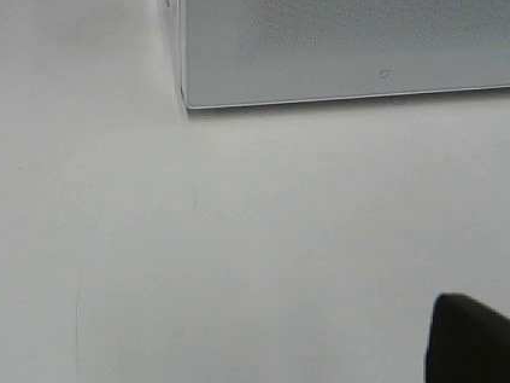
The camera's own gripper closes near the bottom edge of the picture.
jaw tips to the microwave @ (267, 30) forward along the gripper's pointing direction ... 0.40 m
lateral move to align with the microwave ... Right: 0.06 m
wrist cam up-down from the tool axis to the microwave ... Up: 0.05 m
